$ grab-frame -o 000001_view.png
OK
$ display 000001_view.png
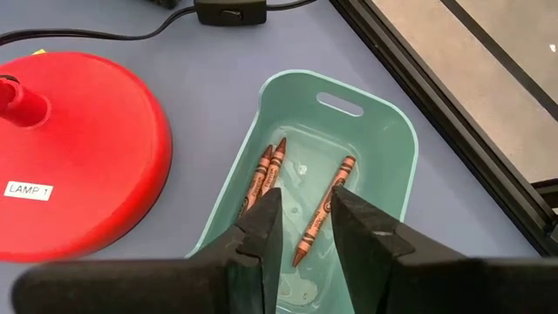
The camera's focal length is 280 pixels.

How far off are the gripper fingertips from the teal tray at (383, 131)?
4.3 inches.
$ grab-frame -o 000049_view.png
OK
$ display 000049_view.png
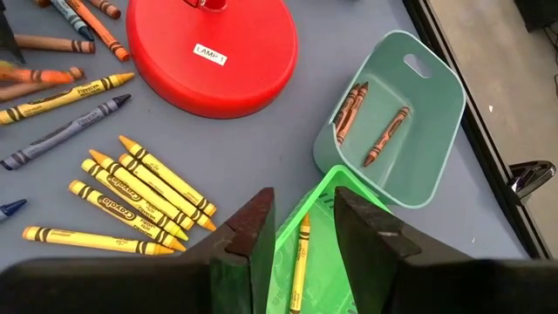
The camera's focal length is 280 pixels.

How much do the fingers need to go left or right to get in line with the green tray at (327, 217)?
Right: 1.3 inches.
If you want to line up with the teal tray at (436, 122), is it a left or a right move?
Right.
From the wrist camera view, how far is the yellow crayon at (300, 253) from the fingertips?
5.5 inches.
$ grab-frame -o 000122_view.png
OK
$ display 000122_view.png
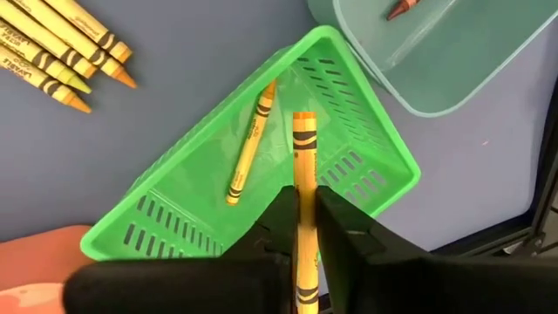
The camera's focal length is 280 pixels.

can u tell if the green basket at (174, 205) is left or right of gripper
Left.
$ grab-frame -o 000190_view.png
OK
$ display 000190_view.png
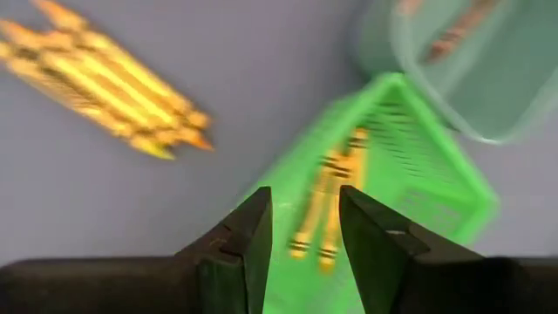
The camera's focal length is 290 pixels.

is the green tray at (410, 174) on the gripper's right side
Yes.
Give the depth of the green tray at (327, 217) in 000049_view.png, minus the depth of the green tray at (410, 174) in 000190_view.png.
2.3 inches.
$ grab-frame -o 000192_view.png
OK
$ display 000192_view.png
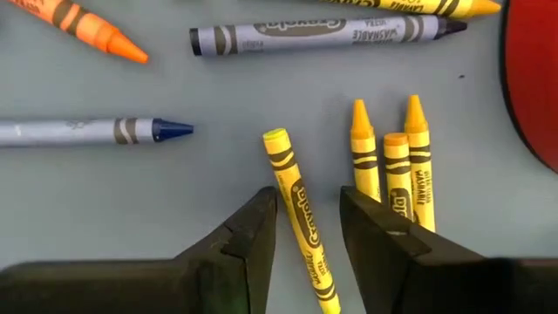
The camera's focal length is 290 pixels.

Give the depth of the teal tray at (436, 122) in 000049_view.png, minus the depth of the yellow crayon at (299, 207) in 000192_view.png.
7.3 inches.
